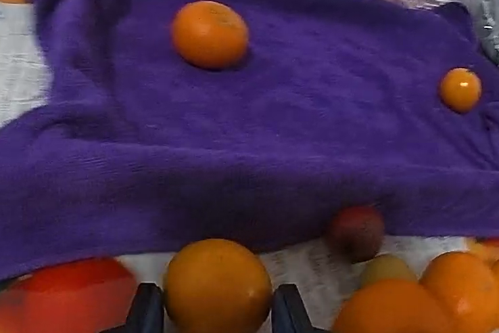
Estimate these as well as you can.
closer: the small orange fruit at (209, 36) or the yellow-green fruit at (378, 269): the yellow-green fruit
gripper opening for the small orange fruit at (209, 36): 0.042 m
